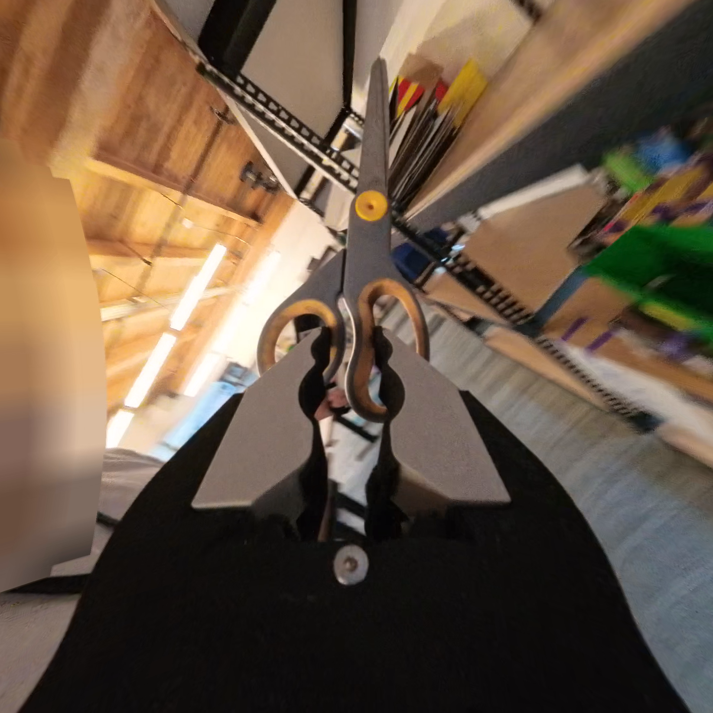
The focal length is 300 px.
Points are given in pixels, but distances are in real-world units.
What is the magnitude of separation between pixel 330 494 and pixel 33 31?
9.098 ft

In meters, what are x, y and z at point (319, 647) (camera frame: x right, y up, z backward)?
(-0.005, -0.040, -0.042)

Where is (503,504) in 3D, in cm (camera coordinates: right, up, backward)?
(3.1, -3.1, -6.3)

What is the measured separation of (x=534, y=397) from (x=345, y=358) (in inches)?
71.17

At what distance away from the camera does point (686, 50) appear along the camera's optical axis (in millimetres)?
135

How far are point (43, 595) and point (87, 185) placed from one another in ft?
11.680

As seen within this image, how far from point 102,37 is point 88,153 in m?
0.606

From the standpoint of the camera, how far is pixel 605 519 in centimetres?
105.6

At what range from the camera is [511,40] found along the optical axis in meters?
0.863

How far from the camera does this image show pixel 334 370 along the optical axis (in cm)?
14.4

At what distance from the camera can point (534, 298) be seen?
1004 mm

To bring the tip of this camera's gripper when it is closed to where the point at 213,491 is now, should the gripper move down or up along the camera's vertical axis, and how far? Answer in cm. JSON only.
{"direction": "down", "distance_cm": 4.3}

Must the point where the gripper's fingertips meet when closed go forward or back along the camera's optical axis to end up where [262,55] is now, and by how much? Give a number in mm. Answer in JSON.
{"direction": "forward", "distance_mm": 705}

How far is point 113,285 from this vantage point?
364.9cm

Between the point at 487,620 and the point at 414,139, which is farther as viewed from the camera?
the point at 414,139

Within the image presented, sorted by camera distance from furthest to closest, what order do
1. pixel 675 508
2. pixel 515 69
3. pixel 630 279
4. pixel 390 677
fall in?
pixel 675 508 > pixel 630 279 > pixel 515 69 > pixel 390 677

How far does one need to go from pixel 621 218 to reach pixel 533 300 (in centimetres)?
39.2

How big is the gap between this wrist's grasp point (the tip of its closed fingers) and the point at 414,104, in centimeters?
100.5

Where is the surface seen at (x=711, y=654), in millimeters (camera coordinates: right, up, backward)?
(856, -718, -721)

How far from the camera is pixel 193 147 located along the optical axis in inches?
136.66

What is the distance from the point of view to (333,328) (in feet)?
0.478

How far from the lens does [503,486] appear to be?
66 millimetres

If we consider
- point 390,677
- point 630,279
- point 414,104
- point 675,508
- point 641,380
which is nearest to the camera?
point 390,677

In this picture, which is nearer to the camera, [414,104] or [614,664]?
[614,664]

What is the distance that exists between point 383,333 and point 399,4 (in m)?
1.488

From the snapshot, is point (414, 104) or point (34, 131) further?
point (34, 131)

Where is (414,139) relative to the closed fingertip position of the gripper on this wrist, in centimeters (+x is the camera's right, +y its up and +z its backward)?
(17.0, 61.6, -71.5)
